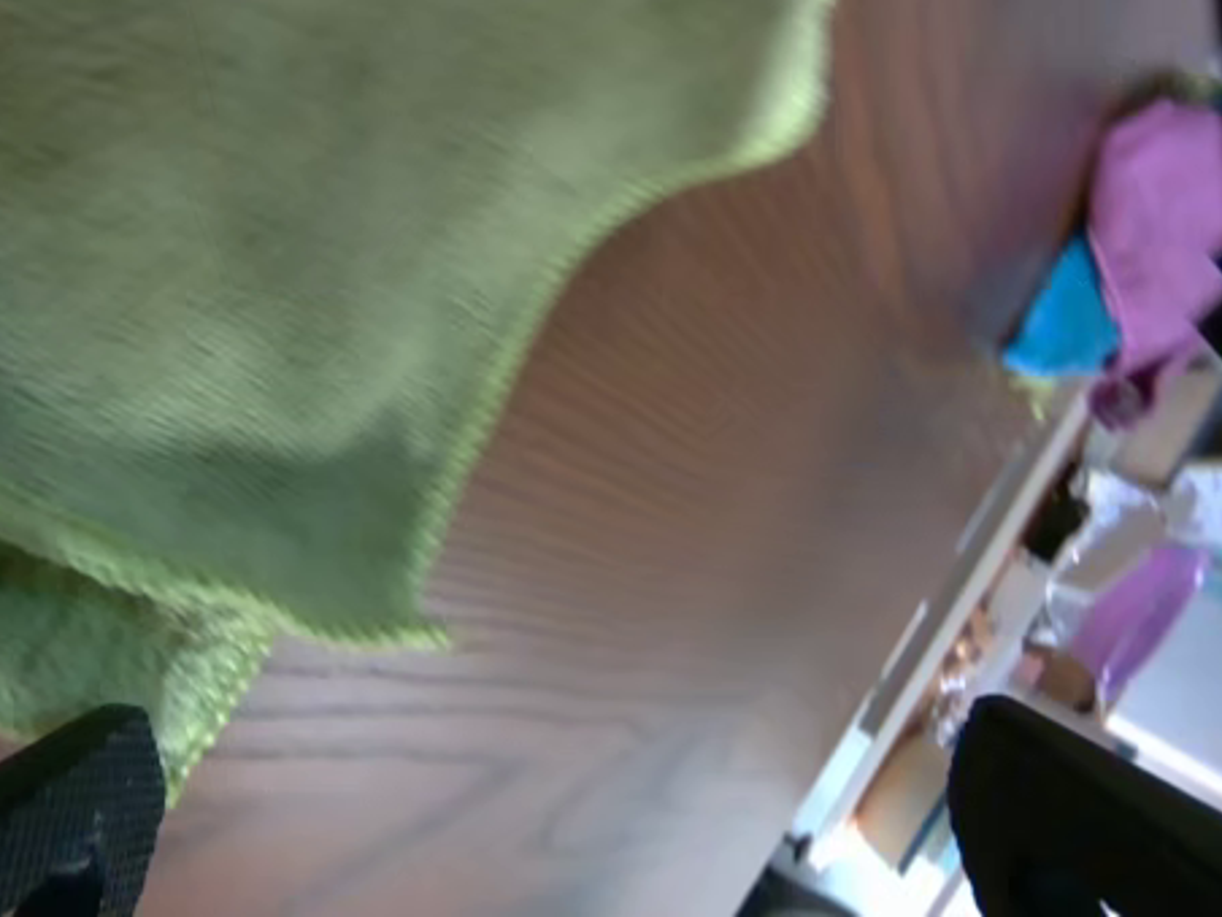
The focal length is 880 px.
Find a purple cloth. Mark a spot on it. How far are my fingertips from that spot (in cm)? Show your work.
Where the fingertips would meet: pixel (531, 742), depth ≈ 9.5 cm
Purple cloth: pixel (1131, 618), depth ≈ 148.4 cm
Ahead = object depth − fingertip depth = 148.4 − 9.5 = 138.9 cm
Right of the fingertips ≈ 100.9 cm
Down from the fingertips ≈ 28.4 cm
Straight-line distance = √(ahead² + right² + down²) = √(138.9² + 100.9² + 28.4²) = 174.0 cm
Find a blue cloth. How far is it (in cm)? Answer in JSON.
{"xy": [1063, 344], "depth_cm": 52.3}
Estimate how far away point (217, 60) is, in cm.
9.5
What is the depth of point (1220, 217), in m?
0.482
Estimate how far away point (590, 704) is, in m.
0.276
